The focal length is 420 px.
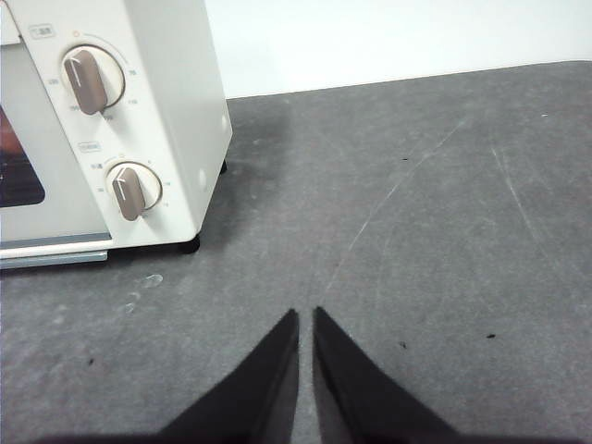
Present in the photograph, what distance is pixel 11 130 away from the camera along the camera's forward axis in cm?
27.0

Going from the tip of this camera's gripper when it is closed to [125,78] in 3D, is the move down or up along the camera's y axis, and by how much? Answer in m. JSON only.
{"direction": "up", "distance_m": 0.114}

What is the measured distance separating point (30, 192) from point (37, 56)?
101 mm

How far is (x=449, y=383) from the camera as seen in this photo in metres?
0.229

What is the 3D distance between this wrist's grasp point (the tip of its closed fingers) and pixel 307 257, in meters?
0.207

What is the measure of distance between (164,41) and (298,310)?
0.202 meters

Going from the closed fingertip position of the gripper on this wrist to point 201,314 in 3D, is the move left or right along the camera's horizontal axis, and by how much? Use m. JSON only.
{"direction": "left", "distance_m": 0.072}

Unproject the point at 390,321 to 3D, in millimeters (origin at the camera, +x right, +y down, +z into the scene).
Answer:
(56, 65, 268)

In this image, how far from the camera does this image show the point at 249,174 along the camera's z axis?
0.461 meters

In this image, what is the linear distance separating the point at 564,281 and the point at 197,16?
1.170 ft

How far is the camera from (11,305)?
0.316 meters

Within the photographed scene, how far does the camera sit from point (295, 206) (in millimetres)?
394

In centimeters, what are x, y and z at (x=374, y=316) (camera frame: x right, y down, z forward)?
(4.6, 6.3, 27.3)

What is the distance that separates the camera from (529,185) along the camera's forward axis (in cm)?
38.6

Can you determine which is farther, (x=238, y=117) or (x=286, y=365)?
(x=238, y=117)

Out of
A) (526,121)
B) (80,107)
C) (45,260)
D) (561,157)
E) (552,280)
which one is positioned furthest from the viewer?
(526,121)

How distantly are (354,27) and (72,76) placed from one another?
0.505 metres

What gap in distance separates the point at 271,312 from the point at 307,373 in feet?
0.181

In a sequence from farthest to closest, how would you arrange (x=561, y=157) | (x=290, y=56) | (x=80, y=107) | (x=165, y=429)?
(x=290, y=56)
(x=561, y=157)
(x=80, y=107)
(x=165, y=429)

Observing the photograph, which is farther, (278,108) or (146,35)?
(278,108)

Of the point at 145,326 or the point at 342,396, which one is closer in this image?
the point at 342,396

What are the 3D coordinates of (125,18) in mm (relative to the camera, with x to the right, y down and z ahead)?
(-98, -112, 231)

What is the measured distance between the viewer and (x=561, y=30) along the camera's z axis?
64.7cm

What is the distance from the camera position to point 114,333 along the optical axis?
283 millimetres

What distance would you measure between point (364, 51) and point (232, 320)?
0.525 meters

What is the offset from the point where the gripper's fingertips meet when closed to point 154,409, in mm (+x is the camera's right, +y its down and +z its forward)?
(-83, 75, 109)

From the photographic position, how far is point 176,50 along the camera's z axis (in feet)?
0.987
